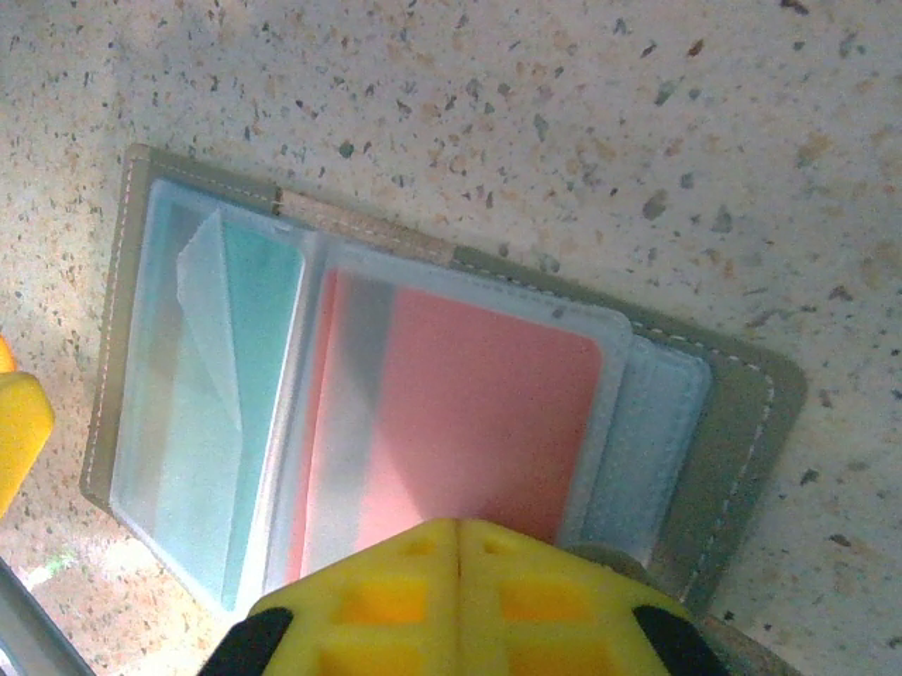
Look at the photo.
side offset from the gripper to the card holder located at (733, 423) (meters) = right: 0.039
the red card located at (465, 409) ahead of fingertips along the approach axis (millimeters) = 13
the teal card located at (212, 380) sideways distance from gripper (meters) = left: 0.058
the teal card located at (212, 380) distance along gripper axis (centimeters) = 4.3
